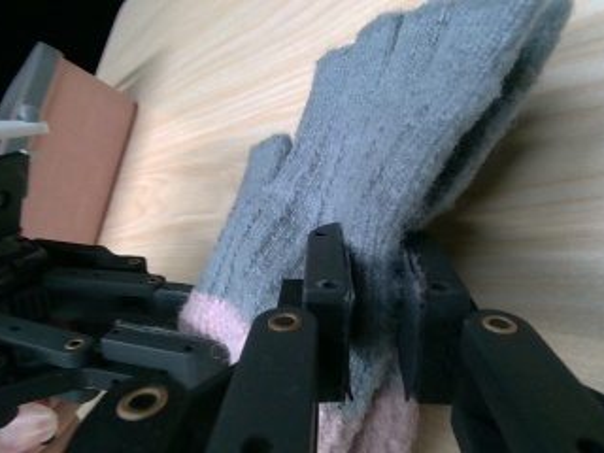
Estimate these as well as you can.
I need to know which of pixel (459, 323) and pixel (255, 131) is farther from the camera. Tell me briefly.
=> Pixel (255, 131), it's more distant.
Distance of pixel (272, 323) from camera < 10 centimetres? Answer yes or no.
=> Yes
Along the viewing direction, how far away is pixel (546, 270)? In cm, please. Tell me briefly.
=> Roughly 10.7 centimetres.
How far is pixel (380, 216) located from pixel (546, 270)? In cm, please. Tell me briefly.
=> About 5.4 centimetres apart.
